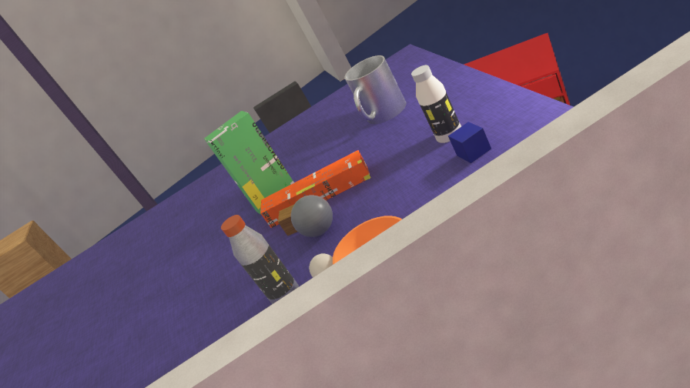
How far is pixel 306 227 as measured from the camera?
0.881 meters

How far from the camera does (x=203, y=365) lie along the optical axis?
263 millimetres

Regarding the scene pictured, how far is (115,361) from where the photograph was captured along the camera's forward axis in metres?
0.913

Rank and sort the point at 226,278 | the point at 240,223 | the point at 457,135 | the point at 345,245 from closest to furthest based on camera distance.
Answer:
the point at 240,223, the point at 345,245, the point at 457,135, the point at 226,278

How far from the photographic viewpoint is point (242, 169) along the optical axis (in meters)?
1.016

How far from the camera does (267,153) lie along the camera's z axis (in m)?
1.034

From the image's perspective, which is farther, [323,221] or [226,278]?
[226,278]

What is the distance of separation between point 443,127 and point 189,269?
1.690 ft

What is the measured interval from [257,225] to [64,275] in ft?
1.800

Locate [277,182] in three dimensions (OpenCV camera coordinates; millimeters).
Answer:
(-125, -21, 1058)

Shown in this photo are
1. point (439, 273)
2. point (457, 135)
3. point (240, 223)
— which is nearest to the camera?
point (439, 273)

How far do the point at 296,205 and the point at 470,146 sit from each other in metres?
0.283

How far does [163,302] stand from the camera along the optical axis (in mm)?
985

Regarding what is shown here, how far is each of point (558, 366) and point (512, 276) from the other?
0.078m

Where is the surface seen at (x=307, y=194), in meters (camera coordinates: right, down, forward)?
(-0.064, 0.001, 0.984)

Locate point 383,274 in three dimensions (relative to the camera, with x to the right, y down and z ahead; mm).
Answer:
(18, 37, 263)

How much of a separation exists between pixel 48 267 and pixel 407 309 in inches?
90.17

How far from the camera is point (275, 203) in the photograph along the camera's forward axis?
3.262 feet

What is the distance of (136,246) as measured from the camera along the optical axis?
1.225m

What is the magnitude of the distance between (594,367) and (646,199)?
0.353 ft

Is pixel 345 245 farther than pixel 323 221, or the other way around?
pixel 323 221

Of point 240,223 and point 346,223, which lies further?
point 346,223

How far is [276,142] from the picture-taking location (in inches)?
51.48
